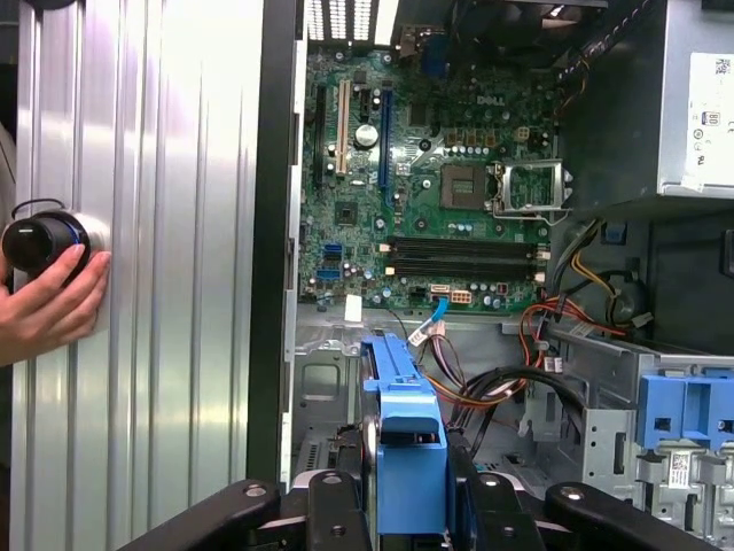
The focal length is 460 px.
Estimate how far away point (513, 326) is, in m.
0.444
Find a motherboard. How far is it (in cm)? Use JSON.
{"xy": [429, 171], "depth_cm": 43.3}
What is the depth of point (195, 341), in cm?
45.1
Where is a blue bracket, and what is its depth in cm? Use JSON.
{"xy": [411, 447], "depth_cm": 13.5}
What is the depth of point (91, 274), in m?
0.418
